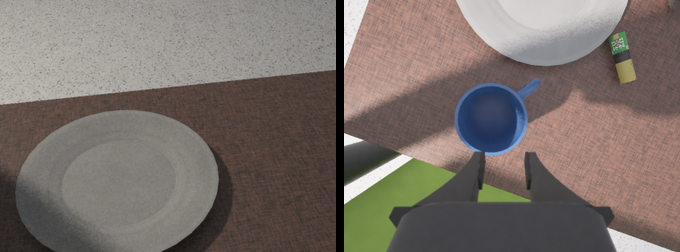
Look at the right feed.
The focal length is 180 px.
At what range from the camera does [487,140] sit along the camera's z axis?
0.821ft

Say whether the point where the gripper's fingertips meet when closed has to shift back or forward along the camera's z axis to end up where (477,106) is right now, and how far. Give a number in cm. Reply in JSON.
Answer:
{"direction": "forward", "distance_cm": 13.3}

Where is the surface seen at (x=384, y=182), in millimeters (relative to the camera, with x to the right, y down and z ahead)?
(-361, 159, 518)

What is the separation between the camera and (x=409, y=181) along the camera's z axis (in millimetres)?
573

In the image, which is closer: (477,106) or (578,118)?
(477,106)

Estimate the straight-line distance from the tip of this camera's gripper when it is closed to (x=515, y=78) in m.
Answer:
0.166

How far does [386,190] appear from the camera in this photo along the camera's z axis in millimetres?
490

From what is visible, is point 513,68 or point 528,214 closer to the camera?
point 528,214

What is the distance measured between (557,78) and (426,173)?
597mm

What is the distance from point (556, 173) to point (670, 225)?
0.774 ft

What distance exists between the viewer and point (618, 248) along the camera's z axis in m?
1.280

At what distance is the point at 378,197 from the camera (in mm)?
453

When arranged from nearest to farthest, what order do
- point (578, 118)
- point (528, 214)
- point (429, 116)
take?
point (528, 214) → point (429, 116) → point (578, 118)

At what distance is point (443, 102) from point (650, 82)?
0.322m

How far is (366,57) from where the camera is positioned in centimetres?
24.2

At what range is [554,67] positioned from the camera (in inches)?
10.72

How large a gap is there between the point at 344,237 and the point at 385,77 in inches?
11.87

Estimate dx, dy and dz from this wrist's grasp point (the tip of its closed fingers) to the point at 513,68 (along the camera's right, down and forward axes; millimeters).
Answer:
(7, -105, 137)

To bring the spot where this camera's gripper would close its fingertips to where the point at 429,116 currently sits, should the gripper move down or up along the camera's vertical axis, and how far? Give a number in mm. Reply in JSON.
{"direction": "up", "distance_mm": 35}

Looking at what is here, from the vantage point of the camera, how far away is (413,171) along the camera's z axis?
64.4 centimetres

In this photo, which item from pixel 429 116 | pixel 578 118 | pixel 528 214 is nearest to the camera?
pixel 528 214

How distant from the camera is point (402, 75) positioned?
250 mm

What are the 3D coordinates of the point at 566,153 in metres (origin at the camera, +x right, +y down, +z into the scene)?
(0.085, 0.043, 0.289)

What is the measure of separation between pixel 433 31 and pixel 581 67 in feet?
0.715

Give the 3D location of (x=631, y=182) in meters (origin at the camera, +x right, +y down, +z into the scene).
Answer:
(0.201, 0.094, 0.308)

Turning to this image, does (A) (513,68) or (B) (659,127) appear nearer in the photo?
(A) (513,68)

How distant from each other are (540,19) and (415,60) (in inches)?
7.20
